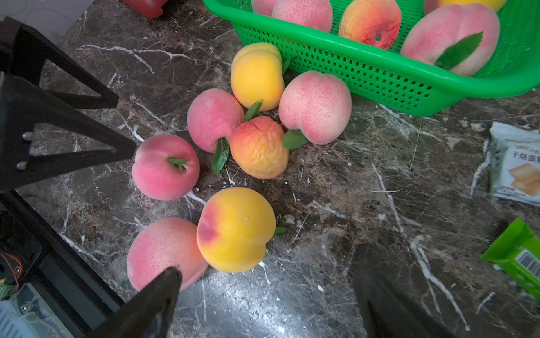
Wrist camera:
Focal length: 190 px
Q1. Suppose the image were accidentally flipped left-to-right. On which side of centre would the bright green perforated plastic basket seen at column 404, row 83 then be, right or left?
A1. Left.

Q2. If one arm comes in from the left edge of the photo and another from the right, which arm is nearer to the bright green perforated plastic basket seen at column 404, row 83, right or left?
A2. Right.

